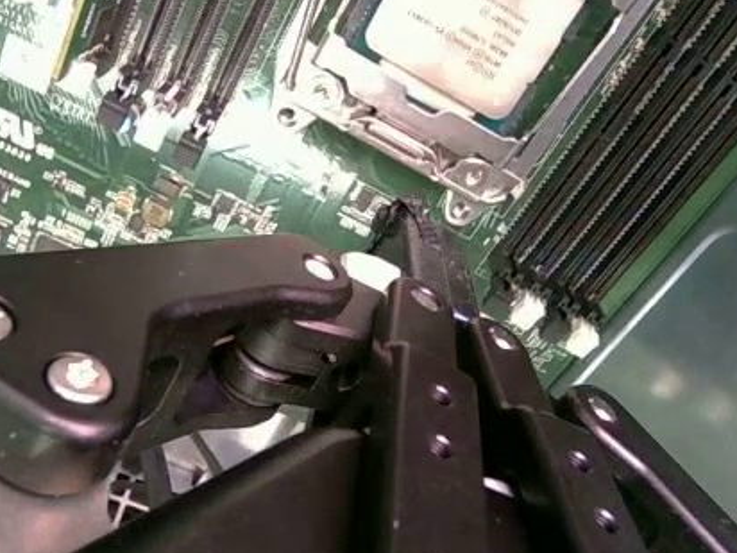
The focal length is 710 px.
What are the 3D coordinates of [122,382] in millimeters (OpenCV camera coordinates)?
(-26, 11, 75)

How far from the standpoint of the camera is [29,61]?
7.40 inches

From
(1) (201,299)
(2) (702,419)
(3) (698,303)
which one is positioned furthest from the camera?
(3) (698,303)

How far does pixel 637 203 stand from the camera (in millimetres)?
204

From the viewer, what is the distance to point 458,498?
0.257 feet

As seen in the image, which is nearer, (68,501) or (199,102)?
(68,501)

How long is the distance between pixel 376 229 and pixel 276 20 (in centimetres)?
6.0

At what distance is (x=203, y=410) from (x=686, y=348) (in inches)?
5.63

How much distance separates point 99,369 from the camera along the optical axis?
7.5 cm

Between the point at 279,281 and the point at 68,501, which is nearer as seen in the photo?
the point at 68,501

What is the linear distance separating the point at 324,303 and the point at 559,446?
4.2 cm

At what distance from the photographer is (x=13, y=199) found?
0.682 feet

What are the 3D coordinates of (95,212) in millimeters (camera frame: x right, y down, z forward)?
(-81, -19, 210)

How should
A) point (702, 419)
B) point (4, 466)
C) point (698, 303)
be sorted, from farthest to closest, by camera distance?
point (698, 303) > point (702, 419) > point (4, 466)

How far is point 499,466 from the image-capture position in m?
0.104

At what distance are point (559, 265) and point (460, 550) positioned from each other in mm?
156

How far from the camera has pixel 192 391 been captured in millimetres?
107

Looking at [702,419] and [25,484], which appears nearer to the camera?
[25,484]

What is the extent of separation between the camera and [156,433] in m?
0.099

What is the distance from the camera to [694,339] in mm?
194

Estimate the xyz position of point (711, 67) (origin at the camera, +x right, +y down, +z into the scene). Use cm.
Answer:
(8.9, -5.5, 18.6)

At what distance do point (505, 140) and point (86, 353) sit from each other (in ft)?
0.474

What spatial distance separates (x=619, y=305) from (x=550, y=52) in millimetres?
86
